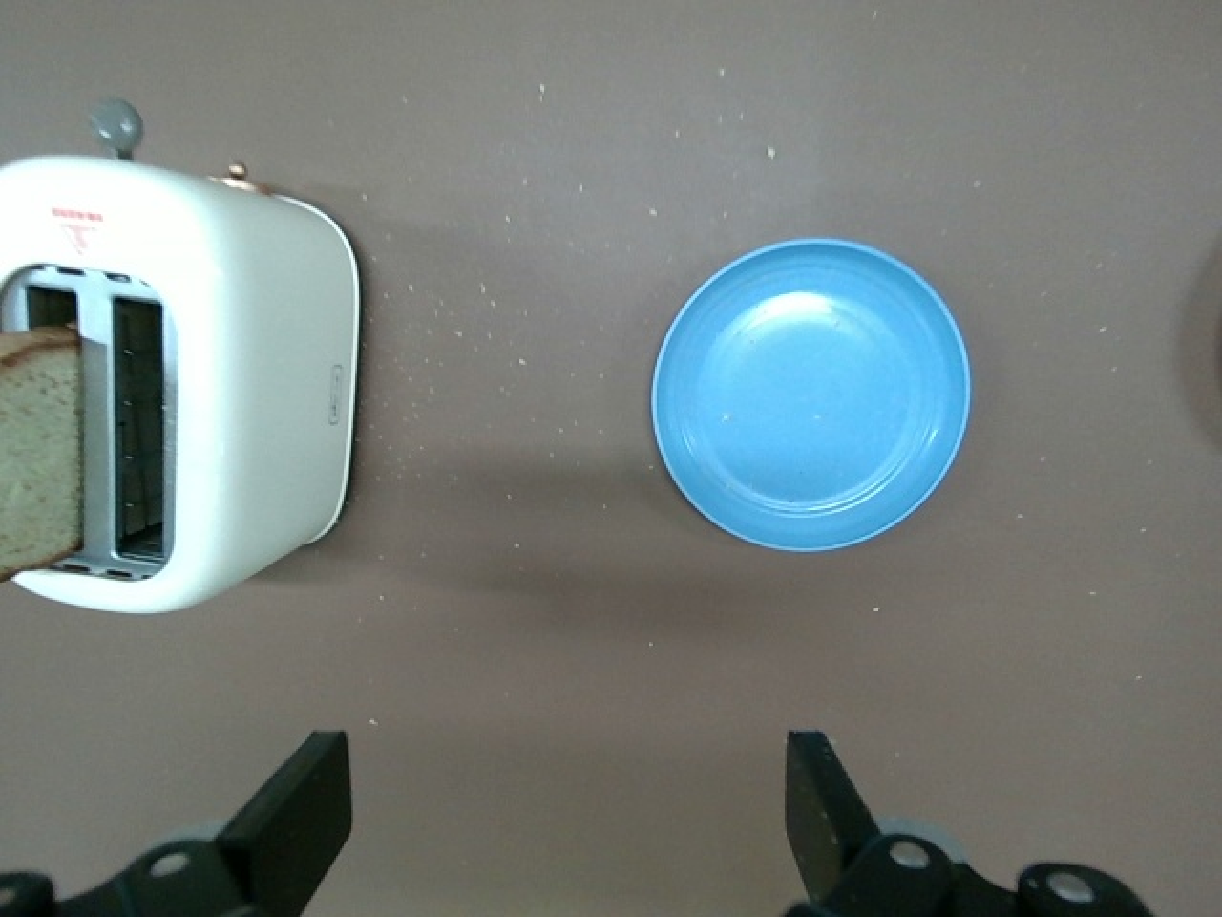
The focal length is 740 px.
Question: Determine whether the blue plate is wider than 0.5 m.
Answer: No

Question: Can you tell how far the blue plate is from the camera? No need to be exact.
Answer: 0.48 m

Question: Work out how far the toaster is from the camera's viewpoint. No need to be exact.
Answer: 0.34 m

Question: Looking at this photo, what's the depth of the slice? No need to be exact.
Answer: 0.33 m

